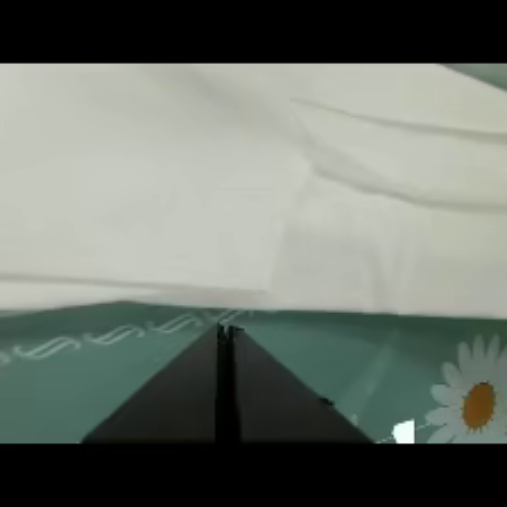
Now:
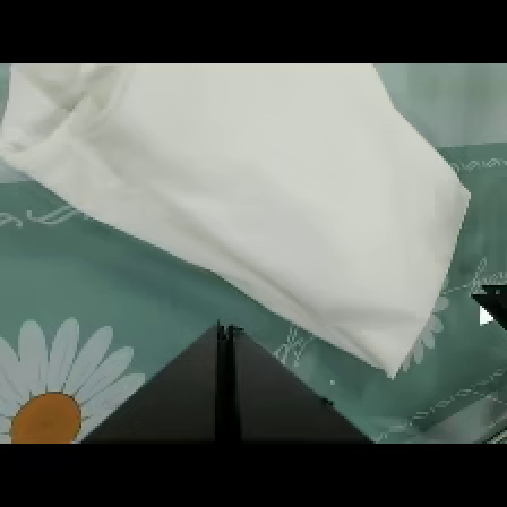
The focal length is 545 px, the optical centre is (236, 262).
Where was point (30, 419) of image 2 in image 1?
out of view
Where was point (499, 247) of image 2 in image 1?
out of view
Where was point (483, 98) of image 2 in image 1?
out of view
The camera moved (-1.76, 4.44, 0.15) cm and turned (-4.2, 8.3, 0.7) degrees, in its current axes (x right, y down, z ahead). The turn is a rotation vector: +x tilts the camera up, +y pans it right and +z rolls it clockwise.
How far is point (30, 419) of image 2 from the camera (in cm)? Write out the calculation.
Same point in image 1: out of view, so can't triangulate
Estimated depth ~ 28.0 cm
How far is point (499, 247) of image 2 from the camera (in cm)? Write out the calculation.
Same point in image 1: out of view, so can't triangulate
Estimated depth ~ 53.5 cm
